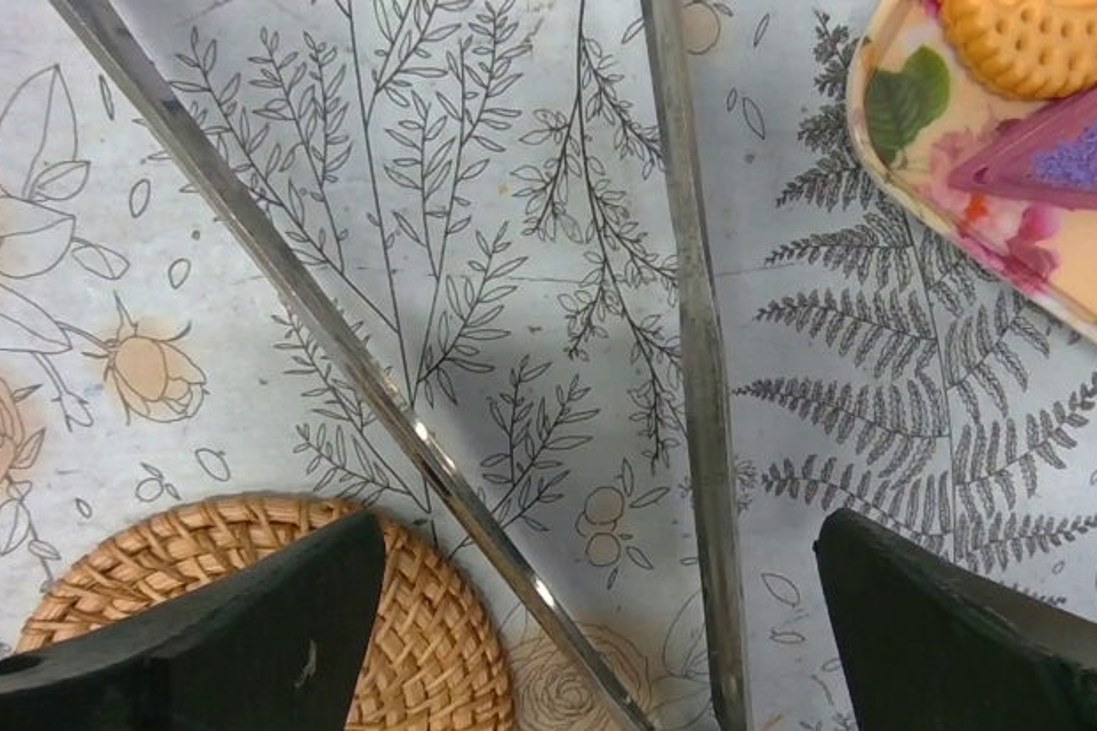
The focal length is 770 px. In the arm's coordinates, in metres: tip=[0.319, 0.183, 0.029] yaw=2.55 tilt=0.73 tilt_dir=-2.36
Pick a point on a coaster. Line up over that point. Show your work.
Coaster: at (437, 710)
Where the gripper would land: (581, 495)
Offset right in the image ~ -0.034 m
Offset up in the image ~ -0.048 m
Image right, in the arm's axes = (cos(yaw), sin(yaw)) = (cos(2.55), sin(2.55)) = (-0.830, 0.558)
Image up, in the arm's axes = (-sin(yaw), cos(yaw)) = (-0.558, -0.830)
Move = offset right * image right + offset up * image up = -0.034 * (-0.830, 0.558) + (-0.048) * (-0.558, -0.830) = (0.055, 0.021) m
Goal = tip + move = (0.319, 0.183) + (0.055, 0.021) = (0.374, 0.204) m
Distance to move = sqrt(0.055**2 + 0.021**2) = 0.059 m
Lined up to begin with (within 0.02 m)? 0.059 >= 0.02, so no
